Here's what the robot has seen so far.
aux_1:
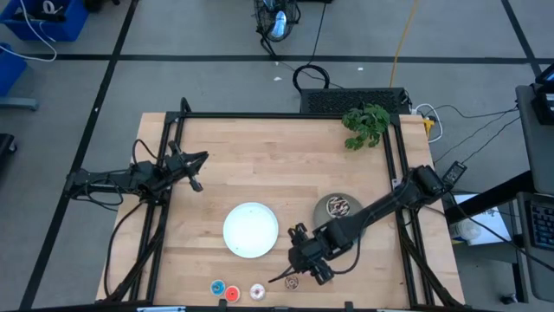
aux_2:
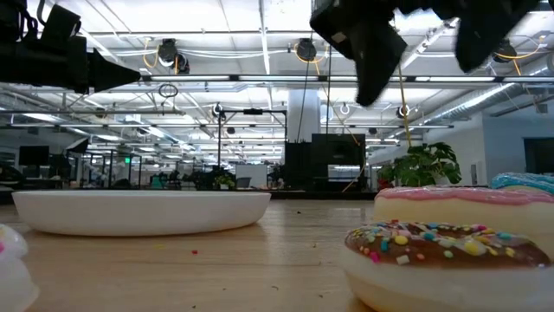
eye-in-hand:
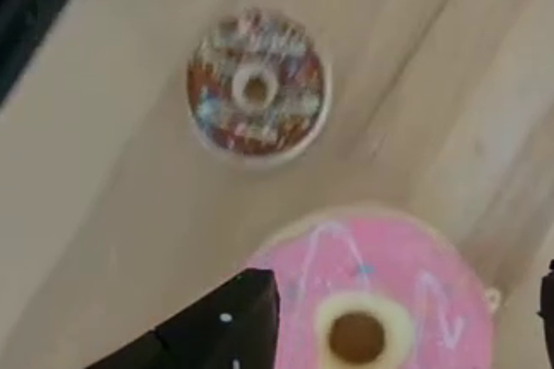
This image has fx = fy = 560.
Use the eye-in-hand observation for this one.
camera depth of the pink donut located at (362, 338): 0.175 m
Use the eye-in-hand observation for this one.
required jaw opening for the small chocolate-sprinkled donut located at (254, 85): 0.045 m
